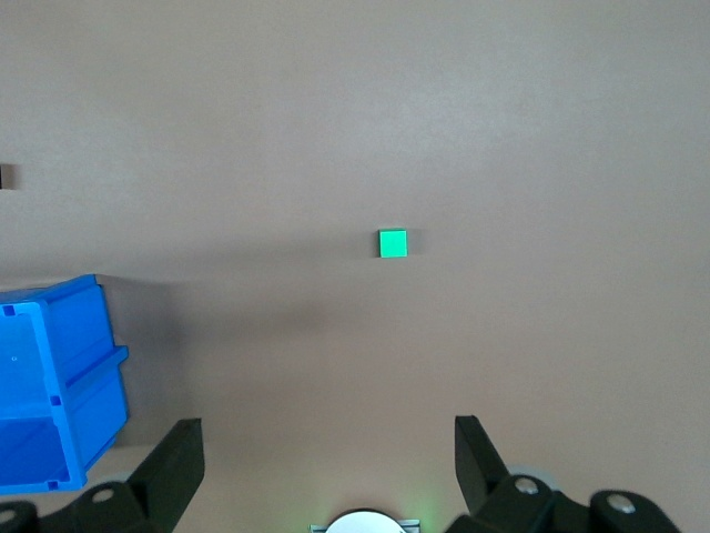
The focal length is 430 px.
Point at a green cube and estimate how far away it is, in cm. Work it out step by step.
Position in the image: (393, 239)
Edges: (393, 229), (393, 257)
Size in the image = 257 - 229 = 28 px
Physical size ≈ 3.8 cm
Depth = focal length · physical size / size in the image = 430 · 3.8 / 28 = 58.4 cm
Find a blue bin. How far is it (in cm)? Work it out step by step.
Position in the image: (62, 396)
Edges: (63, 283), (63, 489)
Size in the image = 489 - 283 = 206 px
Physical size ≈ 26.2 cm
Depth = focal length · physical size / size in the image = 430 · 26.2 / 206 = 54.7 cm
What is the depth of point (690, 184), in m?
0.58
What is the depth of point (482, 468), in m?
0.12
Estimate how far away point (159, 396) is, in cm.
67.4
